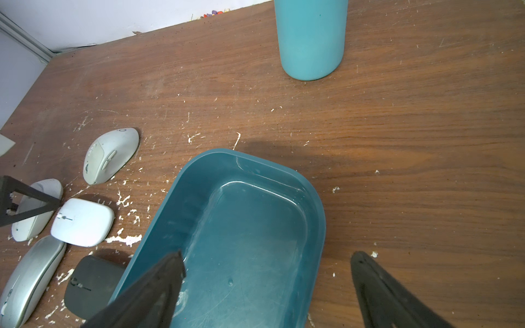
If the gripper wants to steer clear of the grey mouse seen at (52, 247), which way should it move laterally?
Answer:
Right
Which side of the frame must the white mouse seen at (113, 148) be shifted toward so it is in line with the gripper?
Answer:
Right
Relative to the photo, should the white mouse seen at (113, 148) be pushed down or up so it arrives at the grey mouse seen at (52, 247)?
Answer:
Down
